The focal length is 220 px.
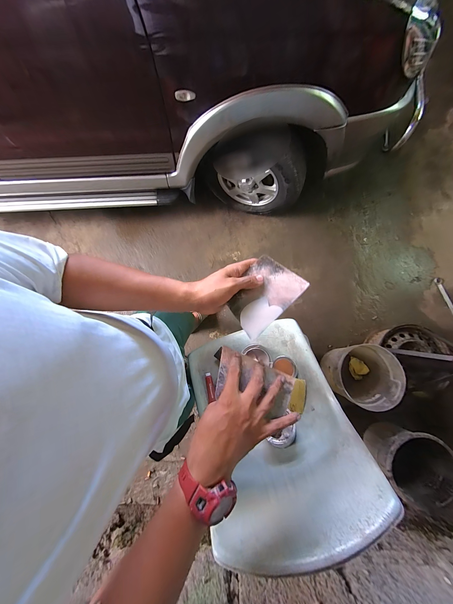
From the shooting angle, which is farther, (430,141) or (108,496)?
(430,141)

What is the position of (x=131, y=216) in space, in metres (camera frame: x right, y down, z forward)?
(-0.710, -0.640, 1.597)

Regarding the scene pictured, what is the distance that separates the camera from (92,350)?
0.274 metres

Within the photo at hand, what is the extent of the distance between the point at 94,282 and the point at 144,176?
3.713ft

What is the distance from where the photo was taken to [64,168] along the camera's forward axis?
1107mm

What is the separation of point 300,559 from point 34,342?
0.536m

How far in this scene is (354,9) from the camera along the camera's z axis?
2.575 ft

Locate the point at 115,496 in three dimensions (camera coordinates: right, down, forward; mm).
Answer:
(-137, 238, 267)

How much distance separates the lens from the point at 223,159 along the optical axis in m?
1.268

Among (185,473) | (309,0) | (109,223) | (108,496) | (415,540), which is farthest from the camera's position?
(109,223)

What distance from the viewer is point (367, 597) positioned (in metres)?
0.794

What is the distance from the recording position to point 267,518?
0.457 m

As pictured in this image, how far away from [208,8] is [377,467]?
4.648ft

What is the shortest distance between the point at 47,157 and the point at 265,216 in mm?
1270

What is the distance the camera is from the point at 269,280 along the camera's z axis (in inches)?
15.90

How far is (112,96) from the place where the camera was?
3.502 ft

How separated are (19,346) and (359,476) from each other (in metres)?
0.608

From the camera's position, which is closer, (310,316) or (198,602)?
(198,602)

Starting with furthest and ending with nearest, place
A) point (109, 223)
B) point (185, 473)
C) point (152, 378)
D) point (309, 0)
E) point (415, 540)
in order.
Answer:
point (109, 223) → point (415, 540) → point (309, 0) → point (152, 378) → point (185, 473)

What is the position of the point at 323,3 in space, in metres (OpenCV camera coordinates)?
(0.333, -1.032, 0.755)

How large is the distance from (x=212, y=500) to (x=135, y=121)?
1.692 meters

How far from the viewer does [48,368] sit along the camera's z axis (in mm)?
209
